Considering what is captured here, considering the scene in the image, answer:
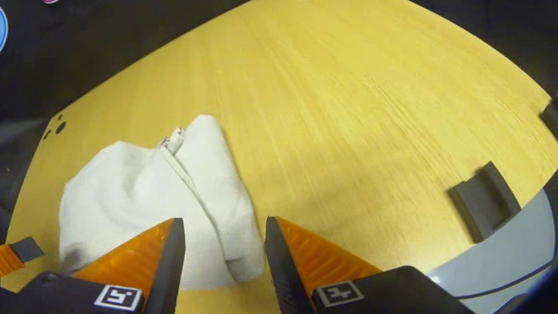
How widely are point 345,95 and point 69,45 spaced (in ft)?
2.25

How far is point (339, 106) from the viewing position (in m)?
0.33

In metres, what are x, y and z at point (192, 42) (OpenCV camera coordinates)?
(-0.205, -0.317, 0.561)

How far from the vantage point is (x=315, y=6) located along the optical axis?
0.48 m

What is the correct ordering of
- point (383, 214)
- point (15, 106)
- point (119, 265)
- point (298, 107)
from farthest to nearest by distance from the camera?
point (15, 106) > point (298, 107) > point (383, 214) > point (119, 265)

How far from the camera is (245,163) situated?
33.5 centimetres

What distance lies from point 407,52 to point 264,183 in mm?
293

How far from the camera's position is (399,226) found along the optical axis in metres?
0.23

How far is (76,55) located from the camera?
1.649 ft

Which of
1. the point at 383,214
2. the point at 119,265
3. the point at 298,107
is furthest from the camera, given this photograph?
the point at 298,107

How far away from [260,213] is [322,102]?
0.585 feet

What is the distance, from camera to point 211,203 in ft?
0.97

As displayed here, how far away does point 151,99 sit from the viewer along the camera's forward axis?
1.589 feet

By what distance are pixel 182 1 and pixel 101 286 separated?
0.68m

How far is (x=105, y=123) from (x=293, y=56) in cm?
45.1

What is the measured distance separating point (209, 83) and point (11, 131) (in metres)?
0.81

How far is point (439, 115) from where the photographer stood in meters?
0.26

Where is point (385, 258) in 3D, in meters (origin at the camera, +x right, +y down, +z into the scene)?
(0.106, 0.113, 0.223)

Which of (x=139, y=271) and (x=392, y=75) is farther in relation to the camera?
(x=392, y=75)

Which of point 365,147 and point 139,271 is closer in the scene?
point 139,271

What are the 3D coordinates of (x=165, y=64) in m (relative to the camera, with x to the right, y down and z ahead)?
(-0.267, -0.247, 0.546)

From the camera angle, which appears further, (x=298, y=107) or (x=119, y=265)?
(x=298, y=107)

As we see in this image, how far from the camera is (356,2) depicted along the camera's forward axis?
0.44 m
